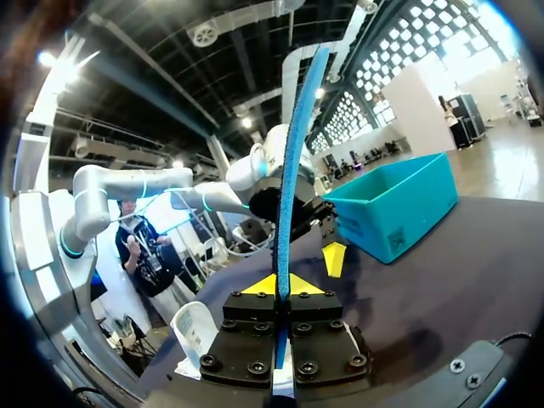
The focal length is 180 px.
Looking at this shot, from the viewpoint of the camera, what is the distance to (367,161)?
20.620 feet

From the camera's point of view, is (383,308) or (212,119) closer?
(383,308)

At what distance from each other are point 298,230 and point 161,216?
77.45 inches

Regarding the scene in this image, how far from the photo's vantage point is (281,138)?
1.270ft

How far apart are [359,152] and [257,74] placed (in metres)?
4.777

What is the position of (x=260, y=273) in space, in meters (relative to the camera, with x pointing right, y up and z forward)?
(-0.084, -0.230, 0.612)

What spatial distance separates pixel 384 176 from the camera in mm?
624

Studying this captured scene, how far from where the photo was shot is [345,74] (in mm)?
5377

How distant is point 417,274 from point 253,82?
242.59 inches

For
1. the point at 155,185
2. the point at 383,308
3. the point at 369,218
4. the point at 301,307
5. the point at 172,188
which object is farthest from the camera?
the point at 172,188

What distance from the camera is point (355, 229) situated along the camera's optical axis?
415mm

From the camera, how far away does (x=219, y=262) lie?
3497mm

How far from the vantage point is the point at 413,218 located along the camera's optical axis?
301mm

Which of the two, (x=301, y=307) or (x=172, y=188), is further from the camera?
(x=172, y=188)

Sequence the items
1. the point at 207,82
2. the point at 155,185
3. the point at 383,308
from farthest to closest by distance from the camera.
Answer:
the point at 207,82, the point at 155,185, the point at 383,308

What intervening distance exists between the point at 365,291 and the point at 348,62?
7.566 metres

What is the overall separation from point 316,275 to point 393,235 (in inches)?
8.49

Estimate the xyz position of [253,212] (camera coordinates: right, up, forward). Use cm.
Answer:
(-4.6, -0.4, 27.1)

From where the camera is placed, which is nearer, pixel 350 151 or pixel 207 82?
pixel 207 82

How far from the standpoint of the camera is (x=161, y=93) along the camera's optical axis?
3071 millimetres

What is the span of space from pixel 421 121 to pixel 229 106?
6.105 meters

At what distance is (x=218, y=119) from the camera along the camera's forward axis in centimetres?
561.7

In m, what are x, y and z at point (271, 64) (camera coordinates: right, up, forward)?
(-0.373, 4.341, 4.057)
